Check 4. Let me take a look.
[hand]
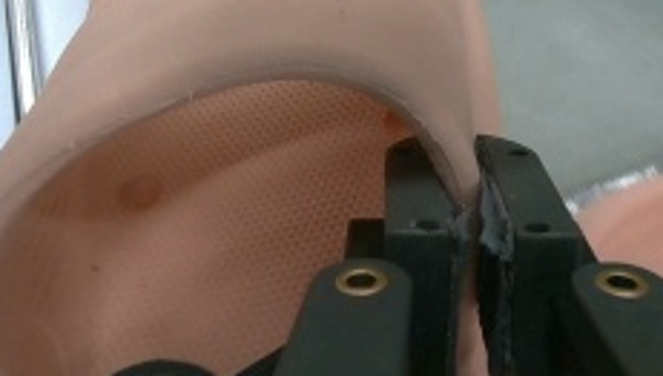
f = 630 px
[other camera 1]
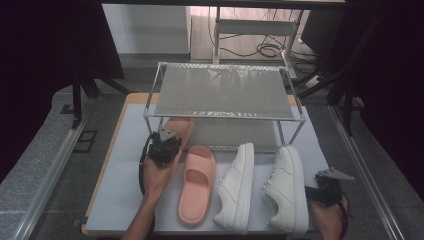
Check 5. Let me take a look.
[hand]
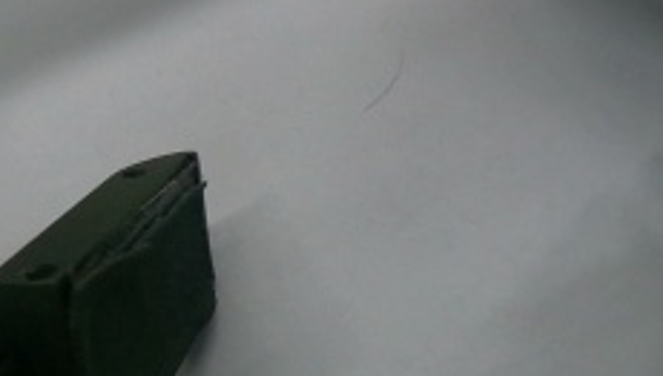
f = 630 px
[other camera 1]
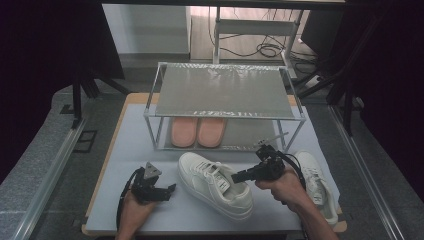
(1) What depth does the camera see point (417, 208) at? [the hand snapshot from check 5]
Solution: ~10.8 centimeters.
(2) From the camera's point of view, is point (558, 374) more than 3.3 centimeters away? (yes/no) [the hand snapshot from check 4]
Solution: Yes.
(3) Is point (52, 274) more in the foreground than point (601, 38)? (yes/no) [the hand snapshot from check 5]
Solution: Yes.
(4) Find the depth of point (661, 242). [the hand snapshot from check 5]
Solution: ~10.0 centimeters.
